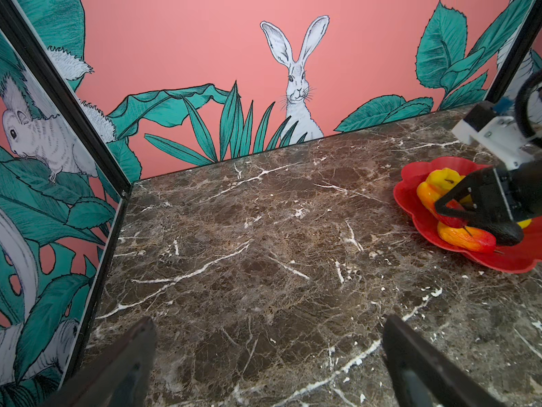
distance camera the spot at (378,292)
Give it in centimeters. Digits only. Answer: 37.3
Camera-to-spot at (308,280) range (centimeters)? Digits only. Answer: 39.7
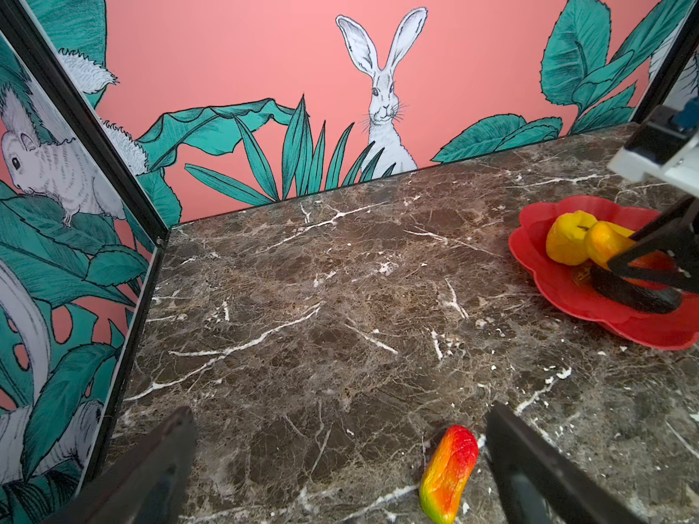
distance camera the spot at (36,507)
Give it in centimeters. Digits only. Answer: 31.4
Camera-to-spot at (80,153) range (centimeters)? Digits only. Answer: 47.2
